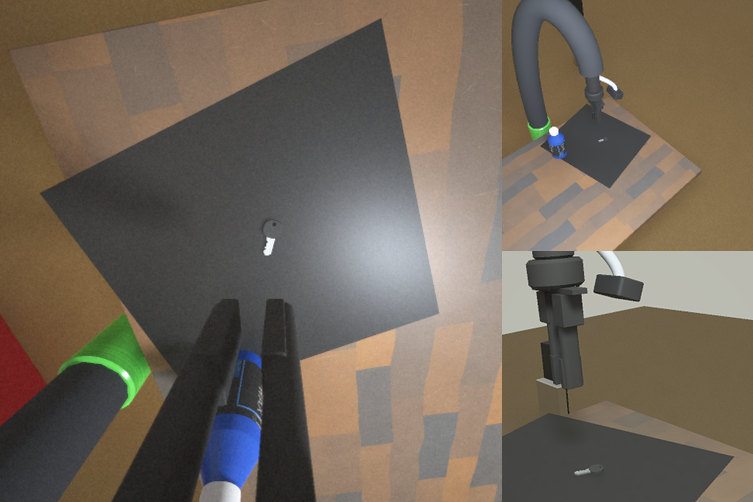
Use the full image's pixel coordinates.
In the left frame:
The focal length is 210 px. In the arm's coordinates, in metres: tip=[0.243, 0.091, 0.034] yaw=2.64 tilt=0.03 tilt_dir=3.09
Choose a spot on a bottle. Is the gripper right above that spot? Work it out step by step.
Bottle: pixel (232, 446)
Going straight down, the gripper lands at: (263, 251)
Gap right in the image ≈ -0.025 m
Gap up in the image ≈ -0.135 m
Image right, in the arm's axes = (cos(yaw), sin(yaw)) = (cos(2.64), sin(2.64)) = (-0.877, 0.481)
Image up, in the arm's axes = (-sin(yaw), cos(yaw)) = (-0.481, -0.877)
Move = gap right × image right + gap up × image up = -0.025 × (-0.877, 0.481) + (-0.135) × (-0.481, -0.877) = (0.087, 0.106) m
New position = tip + move = (0.243, 0.091) + (0.087, 0.106) = (0.330, 0.197) m
Length of the move = √(0.087² + 0.106²) = 0.137 m
Lined up (within 0.02 m)? 0.137 ≥ 0.02, so no
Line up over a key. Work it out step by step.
Key: pixel (271, 234)
Going straight down, the gripper lands at: (263, 251)
Gap right in the image ≈ 0.009 m
Gap up in the image ≈ 0.019 m
Image right, in the arm's axes = (cos(yaw), sin(yaw)) = (cos(2.64), sin(2.64)) = (-0.877, 0.481)
Image up, in the arm's axes = (-sin(yaw), cos(yaw)) = (-0.481, -0.877)
Move = gap right × image right + gap up × image up = 0.009 × (-0.877, 0.481) + 0.019 × (-0.481, -0.877) = (-0.017, -0.012) m
New position = tip + move = (0.243, 0.091) + (-0.017, -0.012) = (0.226, 0.079) m
Length of the move = √((-0.017)² + (-0.012)²) = 0.021 m
Lined up before the move (within 0.02 m)? 0.021 ≥ 0.02, so no
